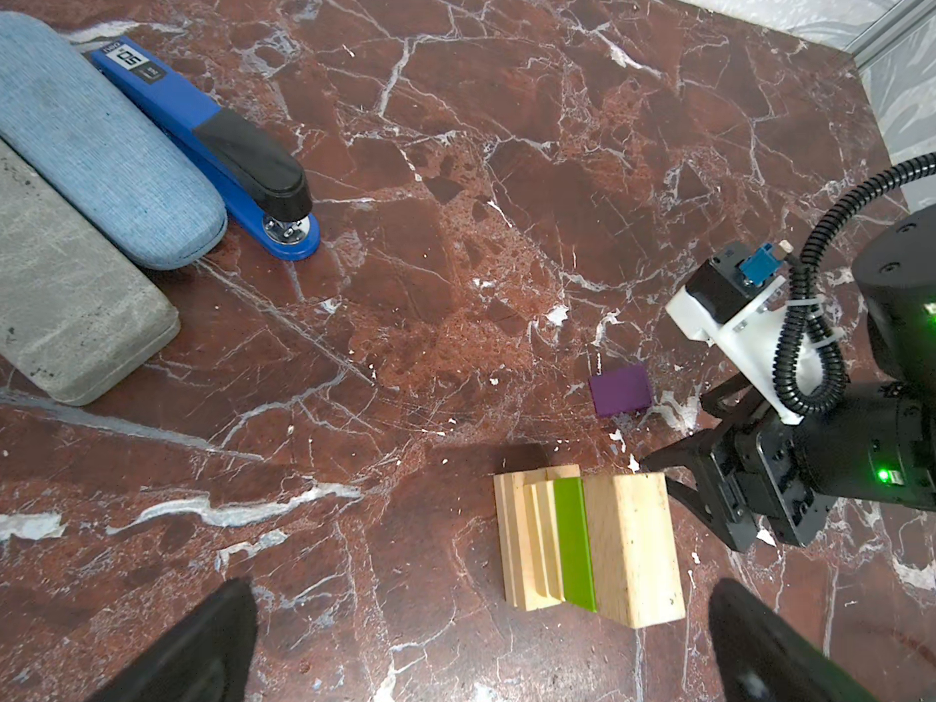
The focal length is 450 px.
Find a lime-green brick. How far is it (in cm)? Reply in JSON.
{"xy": [571, 510], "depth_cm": 24.1}
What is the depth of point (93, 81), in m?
0.252
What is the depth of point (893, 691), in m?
0.381
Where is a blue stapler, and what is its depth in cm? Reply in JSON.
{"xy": [247, 165], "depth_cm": 24.8}
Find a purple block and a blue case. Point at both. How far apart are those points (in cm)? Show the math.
Purple block: pixel (620, 391), depth ≈ 34.5 cm
Blue case: pixel (11, 68), depth ≈ 23.9 cm
Gap in the image plane ≈ 39.5 cm
Depth gap = 34.5 - 23.9 = 10.6 cm
Total distance = sqrt(gap in the image plane^2 + depth gap^2) = sqrt(39.5^2 + 10.6^2) = 40.9 cm
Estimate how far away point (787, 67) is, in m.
0.582
